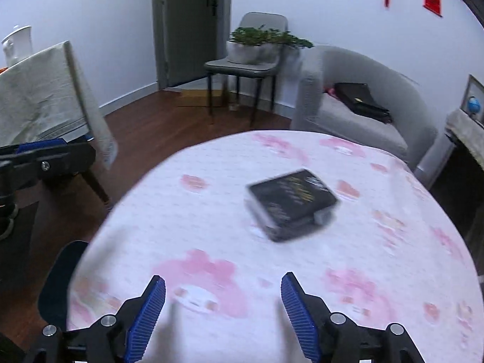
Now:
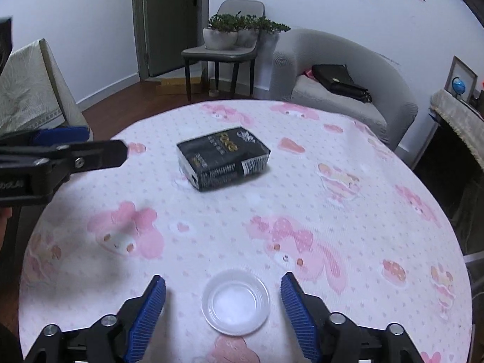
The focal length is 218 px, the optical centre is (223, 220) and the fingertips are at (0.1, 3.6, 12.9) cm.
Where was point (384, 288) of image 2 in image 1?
[423, 327]
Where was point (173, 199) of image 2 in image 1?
[249, 250]
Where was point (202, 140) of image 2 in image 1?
[273, 185]
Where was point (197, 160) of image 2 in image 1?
[275, 211]
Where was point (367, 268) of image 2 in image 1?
[413, 312]
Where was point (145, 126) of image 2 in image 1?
[198, 155]
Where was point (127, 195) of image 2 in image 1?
[197, 242]
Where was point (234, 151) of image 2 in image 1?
[309, 201]
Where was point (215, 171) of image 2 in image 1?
[293, 223]
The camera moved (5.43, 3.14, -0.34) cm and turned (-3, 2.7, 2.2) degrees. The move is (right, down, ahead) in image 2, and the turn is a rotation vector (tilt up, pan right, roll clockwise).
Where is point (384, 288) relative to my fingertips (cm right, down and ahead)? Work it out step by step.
Same point in image 1: (423, 327)
Lens distortion: too large to triangulate
Depth by eye: about 13.0 cm
Right of the camera: about 12.7 cm
Down from the camera: about 5.4 cm
From the fingertips = (right, down, depth) - fingertips = (12.7, 5.4, 13.0) - (0.1, 3.6, 12.9) = (12.6, 1.8, 0.1) cm
Is that point where the fingertips would close? no
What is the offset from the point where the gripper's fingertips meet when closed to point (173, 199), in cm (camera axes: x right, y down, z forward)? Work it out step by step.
Same point in image 1: (249, 250)
Lens distortion: small
Without the rotation = (249, 250) rotated by (3, -2.7, -2.2) degrees = (239, 238)
Shift in x = 239 - 173 = 66 px
Pixels from centre = 239 - 223 = 16 px
Depth = (focal length * move right - pixels from centre * move ahead) / shift = (218 * 5.43 - 16 * (-0.34)) / 66 = (1183.74 - (-5.44)) / 66 = 1189.18 / 66 = 18.0 cm
Right of the camera = (x - centre x) * depth / focal length = (173 - 223) * 18.0 / 218 = -4.1 cm
Down from the camera = (y - centre y) * depth / focal length = (199 - 220) * 18.0 / 218 = -1.7 cm
From the fingertips = (right, down, depth) - fingertips = (-4.1, -1.7, 18.0) - (0.1, 3.6, 12.9) = (-4.2, -5.3, 5.1) cm
Is that point where the fingertips would close? no
